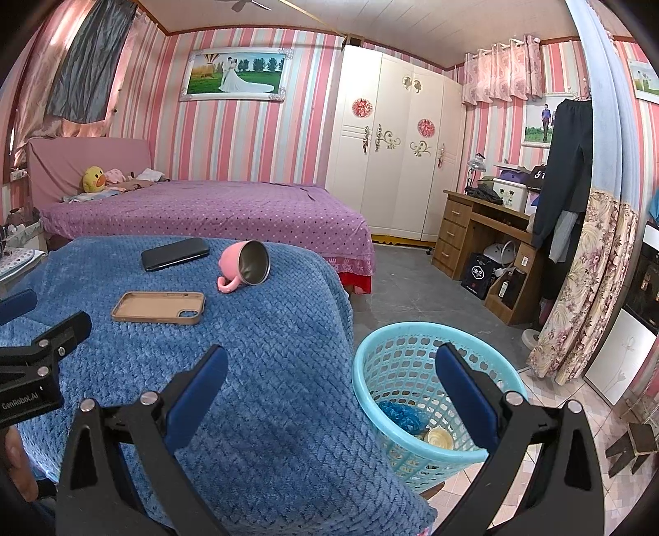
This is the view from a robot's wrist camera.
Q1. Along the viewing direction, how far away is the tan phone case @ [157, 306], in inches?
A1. 12.7 inches.

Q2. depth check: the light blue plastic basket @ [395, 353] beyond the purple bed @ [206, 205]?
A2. nope

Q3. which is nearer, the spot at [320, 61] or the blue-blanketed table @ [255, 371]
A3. The blue-blanketed table @ [255, 371], by the look of it.

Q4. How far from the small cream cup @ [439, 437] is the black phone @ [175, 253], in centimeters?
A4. Looks like 63.5 centimeters.

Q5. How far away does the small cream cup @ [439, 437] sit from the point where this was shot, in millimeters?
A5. Maybe 349 millimeters.

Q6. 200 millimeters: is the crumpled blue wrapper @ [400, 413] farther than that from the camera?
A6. yep

